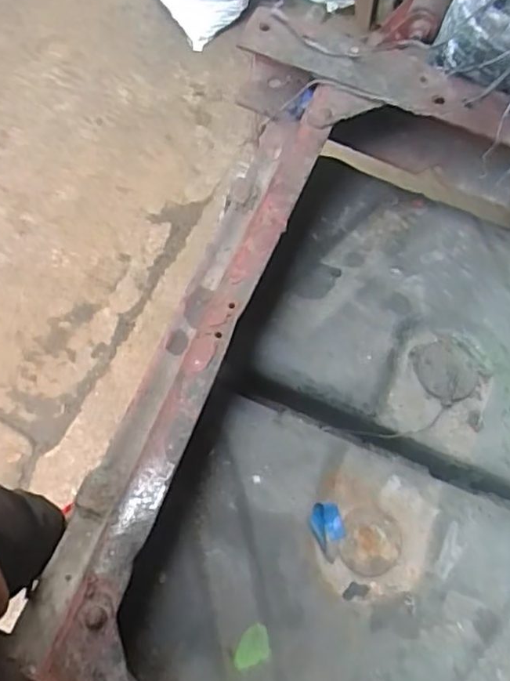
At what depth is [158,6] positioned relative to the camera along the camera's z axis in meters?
1.676

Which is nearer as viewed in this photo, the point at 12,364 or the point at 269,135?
the point at 269,135

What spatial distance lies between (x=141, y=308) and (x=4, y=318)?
0.960 ft

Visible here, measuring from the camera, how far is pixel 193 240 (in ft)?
4.646

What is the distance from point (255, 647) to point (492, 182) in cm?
64.4

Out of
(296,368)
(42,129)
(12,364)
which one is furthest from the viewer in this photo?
(42,129)

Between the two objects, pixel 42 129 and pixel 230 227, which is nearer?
pixel 230 227

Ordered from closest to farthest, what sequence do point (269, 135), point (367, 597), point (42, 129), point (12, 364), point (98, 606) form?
point (98, 606)
point (367, 597)
point (269, 135)
point (12, 364)
point (42, 129)

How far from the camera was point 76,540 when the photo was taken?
646 mm

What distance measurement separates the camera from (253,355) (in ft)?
2.540

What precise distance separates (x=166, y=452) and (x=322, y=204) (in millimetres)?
435

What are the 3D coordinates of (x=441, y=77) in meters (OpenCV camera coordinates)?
(0.234, -0.329, 0.764)

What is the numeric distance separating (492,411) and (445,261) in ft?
0.721

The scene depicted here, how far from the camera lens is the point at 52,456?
124.4 cm

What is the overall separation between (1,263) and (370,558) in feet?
3.491

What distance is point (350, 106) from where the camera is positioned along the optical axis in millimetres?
738

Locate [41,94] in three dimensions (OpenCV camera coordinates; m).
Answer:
(-0.537, -0.620, 1.559)

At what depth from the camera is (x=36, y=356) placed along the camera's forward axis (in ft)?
4.332

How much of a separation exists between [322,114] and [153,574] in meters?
0.562

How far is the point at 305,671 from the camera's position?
26.30 inches

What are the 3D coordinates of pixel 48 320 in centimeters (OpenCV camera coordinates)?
(-44.3, -4.3, 134.2)

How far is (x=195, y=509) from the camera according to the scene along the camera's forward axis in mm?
717

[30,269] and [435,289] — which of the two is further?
[30,269]
